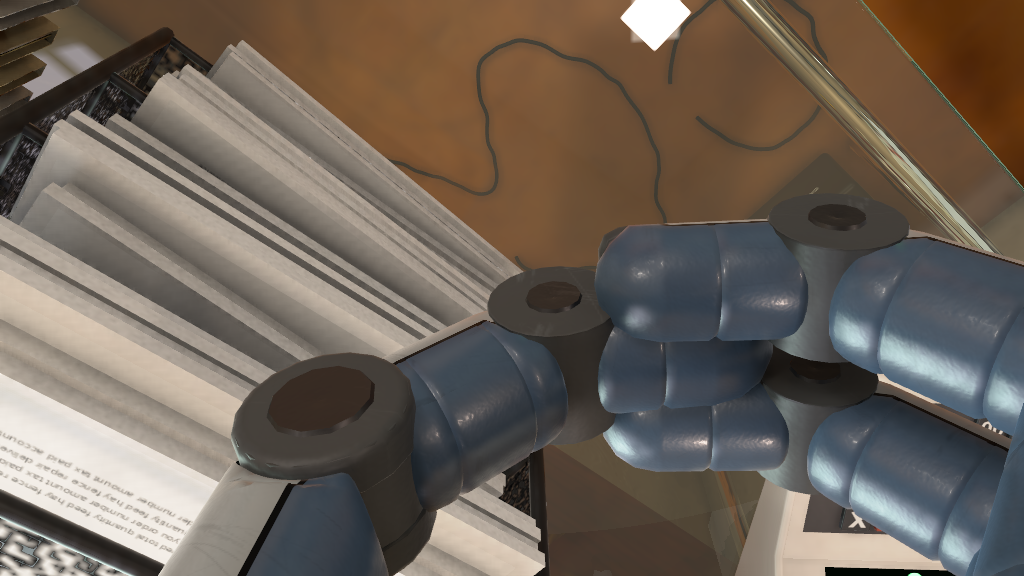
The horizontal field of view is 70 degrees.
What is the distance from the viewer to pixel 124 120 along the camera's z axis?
30.5cm

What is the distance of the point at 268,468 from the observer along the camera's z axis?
0.076 metres

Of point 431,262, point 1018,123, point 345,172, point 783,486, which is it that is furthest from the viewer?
point 1018,123

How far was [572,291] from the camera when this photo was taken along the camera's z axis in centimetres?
10.0

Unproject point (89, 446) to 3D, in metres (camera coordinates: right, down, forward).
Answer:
(-0.121, 0.045, 0.210)

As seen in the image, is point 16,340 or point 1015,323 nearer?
point 1015,323

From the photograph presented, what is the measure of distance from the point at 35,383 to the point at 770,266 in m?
0.199

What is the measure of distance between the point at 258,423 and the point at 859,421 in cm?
7.3

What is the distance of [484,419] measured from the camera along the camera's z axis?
0.087 metres

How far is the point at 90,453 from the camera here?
0.211m

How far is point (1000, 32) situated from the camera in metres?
1.112

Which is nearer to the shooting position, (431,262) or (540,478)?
(540,478)

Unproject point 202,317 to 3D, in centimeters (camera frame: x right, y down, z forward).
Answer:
(-11.3, 1.1, 26.8)

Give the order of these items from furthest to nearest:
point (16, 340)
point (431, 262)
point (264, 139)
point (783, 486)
point (431, 262)
point (264, 139)
point (16, 340)
point (783, 486)

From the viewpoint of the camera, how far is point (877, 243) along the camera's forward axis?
8.4 cm

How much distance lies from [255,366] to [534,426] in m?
0.169

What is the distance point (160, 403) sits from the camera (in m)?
0.219

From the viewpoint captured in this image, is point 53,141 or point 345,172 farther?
point 345,172

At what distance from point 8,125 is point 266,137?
0.100 metres

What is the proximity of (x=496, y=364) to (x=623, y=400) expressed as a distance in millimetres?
20

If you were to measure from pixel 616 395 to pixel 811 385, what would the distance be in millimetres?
27

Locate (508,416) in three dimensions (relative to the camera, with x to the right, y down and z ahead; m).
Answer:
(0.000, 0.016, 0.089)

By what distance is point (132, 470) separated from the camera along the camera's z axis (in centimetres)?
21.5
